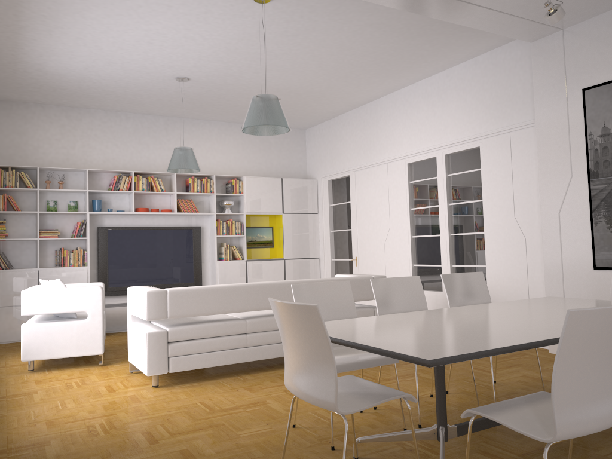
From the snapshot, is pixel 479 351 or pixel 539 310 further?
pixel 539 310

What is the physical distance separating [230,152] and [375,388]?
7.47m

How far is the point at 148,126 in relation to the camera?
8857mm

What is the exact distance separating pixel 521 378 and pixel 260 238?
5.82 meters

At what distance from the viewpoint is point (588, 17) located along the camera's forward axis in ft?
16.9

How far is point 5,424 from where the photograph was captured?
3.72m

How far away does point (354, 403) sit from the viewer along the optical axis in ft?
7.82

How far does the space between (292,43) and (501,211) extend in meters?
3.13

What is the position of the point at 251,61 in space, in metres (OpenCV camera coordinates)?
(-0.67, -1.94, 6.55)

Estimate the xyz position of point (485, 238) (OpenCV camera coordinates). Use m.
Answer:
(2.20, 0.24, 6.50)

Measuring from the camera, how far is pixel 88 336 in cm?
554

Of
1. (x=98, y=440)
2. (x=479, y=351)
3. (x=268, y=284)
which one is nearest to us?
(x=479, y=351)

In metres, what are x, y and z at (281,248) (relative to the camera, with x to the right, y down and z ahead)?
(-0.44, 0.55, 9.59)

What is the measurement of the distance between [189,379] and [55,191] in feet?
14.4

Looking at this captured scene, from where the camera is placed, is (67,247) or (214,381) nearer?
(214,381)

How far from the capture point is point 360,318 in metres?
3.27

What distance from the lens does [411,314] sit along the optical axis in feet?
11.2

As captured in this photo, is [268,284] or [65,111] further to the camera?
[65,111]

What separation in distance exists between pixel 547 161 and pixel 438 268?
2229 millimetres

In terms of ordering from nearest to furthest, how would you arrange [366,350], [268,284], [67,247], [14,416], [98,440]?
[366,350] < [98,440] < [14,416] < [268,284] < [67,247]

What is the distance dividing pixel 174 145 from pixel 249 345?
5.03m

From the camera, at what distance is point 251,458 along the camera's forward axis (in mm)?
2968

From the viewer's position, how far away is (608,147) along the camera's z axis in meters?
4.99
